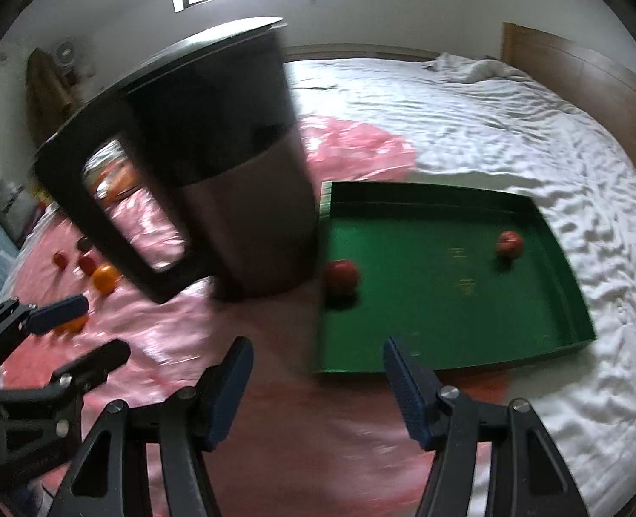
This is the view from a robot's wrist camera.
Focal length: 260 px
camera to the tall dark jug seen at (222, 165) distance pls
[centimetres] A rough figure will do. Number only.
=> 14
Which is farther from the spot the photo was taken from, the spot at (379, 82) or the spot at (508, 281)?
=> spot at (379, 82)
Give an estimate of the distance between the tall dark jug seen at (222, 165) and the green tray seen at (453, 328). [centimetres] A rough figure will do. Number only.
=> 22
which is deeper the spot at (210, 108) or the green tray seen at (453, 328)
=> green tray seen at (453, 328)
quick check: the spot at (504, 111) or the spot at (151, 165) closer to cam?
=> spot at (151, 165)
